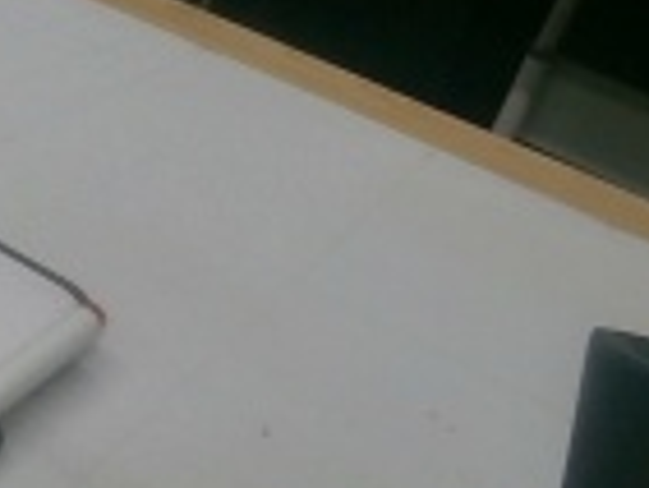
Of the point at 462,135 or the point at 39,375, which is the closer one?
the point at 39,375

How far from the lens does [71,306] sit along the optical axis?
28.1cm

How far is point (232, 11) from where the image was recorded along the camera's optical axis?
209.9cm

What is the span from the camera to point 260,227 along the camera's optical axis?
0.36m

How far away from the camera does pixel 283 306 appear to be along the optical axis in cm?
32.1

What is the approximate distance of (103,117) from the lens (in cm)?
39.6

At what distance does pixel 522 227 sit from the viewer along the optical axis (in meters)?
0.42

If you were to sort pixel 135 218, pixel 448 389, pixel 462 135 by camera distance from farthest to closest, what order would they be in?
pixel 462 135 > pixel 135 218 > pixel 448 389

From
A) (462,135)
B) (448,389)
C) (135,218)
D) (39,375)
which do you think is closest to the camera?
(39,375)

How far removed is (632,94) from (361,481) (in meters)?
1.47

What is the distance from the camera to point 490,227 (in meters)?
0.41

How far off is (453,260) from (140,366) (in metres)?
0.15

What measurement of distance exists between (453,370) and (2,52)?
0.24 meters

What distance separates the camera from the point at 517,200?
0.44 metres

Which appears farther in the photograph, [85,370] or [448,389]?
[448,389]

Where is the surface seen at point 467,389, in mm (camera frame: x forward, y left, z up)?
(313, -42, -45)

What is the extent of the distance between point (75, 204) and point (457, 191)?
17.0 cm

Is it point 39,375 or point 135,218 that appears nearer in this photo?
point 39,375

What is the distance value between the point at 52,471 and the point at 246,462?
0.167 ft

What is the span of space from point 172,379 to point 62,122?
152 mm

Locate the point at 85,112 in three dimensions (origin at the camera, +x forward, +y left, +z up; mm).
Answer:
(397, 96, 52)

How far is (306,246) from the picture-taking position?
358 mm

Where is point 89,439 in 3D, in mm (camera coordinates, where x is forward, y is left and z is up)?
(242, 58, -49)
